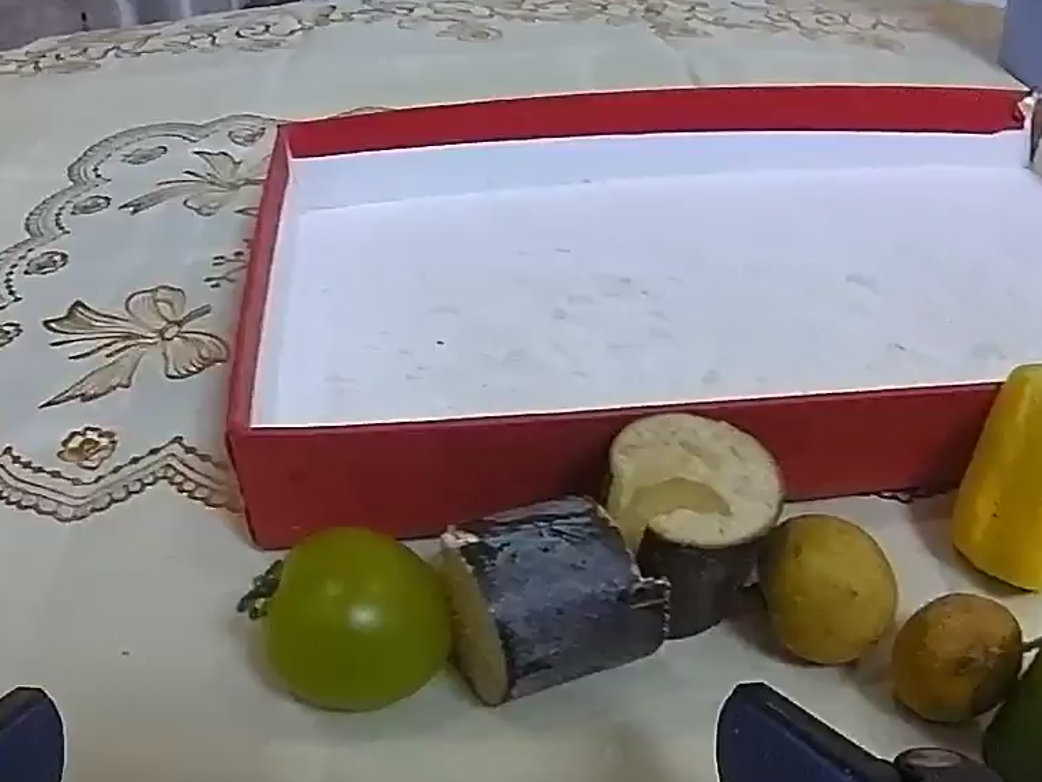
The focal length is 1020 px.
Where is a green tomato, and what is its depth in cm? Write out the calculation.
Location: (359, 631)
Endpoints: (268, 661), (435, 577)
Apparent size = √((435 - 268)² + (661 - 577)²) = 187 px
Real size ≈ 3.5 cm
Distance from the camera = focal length · real size / apparent size = 1020 · 3.5 / 187 = 19.1 cm
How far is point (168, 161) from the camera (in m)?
0.433
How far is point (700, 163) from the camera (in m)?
0.361
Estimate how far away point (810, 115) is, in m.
0.354
